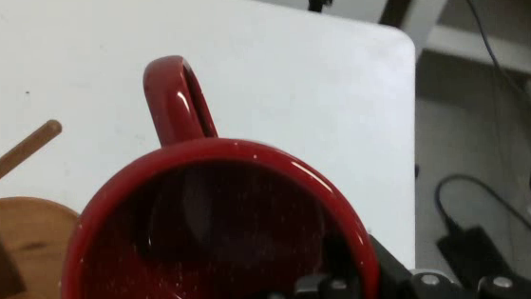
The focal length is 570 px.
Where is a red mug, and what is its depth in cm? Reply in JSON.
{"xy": [212, 221], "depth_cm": 22.4}
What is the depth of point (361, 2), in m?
1.12
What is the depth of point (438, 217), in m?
1.12
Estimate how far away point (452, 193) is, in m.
1.16
